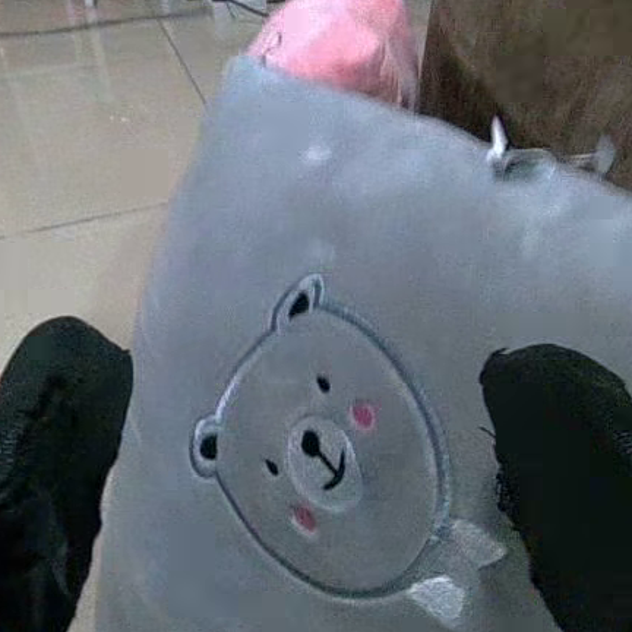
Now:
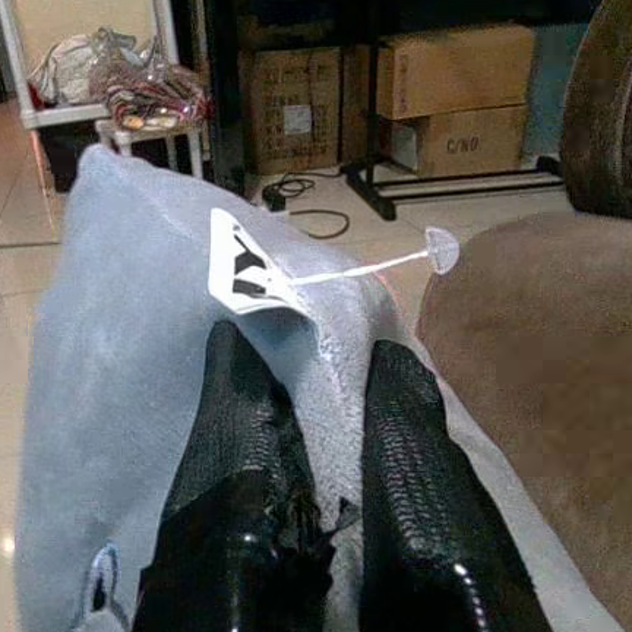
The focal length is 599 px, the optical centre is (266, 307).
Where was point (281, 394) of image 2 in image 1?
on the gripper
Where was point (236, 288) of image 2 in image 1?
moved
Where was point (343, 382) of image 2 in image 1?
moved
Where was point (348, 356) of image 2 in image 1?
moved
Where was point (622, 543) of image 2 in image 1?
out of view
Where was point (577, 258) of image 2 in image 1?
out of view
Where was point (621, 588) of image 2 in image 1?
out of view
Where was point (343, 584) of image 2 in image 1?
moved
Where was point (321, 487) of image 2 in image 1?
moved
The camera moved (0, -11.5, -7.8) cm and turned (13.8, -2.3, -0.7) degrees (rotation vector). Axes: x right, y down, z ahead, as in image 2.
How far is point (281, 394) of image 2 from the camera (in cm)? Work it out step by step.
Same point in image 1: it moves with the camera, so can't triangulate
Depth by eye ~ 7.1 cm
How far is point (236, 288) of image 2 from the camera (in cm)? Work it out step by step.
Same point in image 1: it moved, so can't triangulate
Depth by eye ~ 8.3 cm
